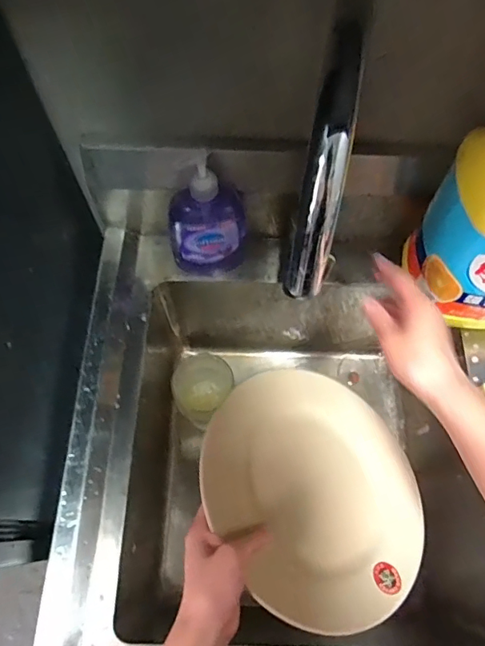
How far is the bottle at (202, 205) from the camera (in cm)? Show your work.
Endpoints: (205, 151), (205, 274)
Physical span ≈ 15.0 cm
Apparent span = 274 - 151 = 123 px
Focal length ≈ 470 px
Distance from the camera = focal length · physical span / apparent span = 470 · 15.0 / 123 = 57.3 cm
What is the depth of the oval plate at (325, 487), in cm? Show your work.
Endpoints: (315, 372), (315, 634)
Physical span ≈ 27.7 cm
Apparent span = 634 - 372 = 262 px
Distance from the camera = focal length · physical span / apparent span = 470 · 27.7 / 262 = 49.7 cm
